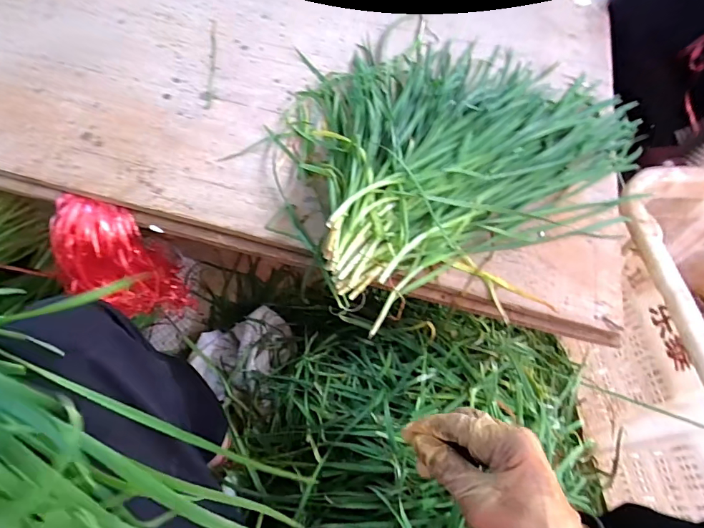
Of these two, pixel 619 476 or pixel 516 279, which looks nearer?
pixel 516 279

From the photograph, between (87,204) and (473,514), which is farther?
(87,204)

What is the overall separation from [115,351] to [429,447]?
0.928ft

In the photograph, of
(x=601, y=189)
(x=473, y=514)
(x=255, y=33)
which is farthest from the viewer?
(x=255, y=33)

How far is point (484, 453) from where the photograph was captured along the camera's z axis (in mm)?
273

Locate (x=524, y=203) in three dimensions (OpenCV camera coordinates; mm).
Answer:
(212, -74, 523)

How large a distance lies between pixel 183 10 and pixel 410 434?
74.7cm

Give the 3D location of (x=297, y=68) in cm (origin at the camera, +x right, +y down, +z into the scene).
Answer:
(-8.2, -29.6, 64.5)

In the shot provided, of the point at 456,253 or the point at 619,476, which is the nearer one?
the point at 456,253

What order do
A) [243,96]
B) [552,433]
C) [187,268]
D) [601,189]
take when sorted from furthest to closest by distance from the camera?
1. [187,268]
2. [243,96]
3. [601,189]
4. [552,433]

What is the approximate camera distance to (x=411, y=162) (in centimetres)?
49.0

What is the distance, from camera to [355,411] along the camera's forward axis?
0.52 meters

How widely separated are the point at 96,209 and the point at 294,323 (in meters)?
0.38

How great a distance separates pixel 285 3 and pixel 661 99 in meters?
0.68

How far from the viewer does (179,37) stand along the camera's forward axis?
0.67 metres

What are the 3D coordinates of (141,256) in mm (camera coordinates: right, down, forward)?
(-267, -10, 540)

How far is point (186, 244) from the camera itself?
0.90m

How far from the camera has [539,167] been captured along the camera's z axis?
535 mm

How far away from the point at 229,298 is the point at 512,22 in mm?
726

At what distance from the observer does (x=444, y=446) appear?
291mm

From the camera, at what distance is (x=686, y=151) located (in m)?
0.81

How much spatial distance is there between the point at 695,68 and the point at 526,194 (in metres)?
0.46

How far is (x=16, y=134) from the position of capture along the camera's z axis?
1.813ft
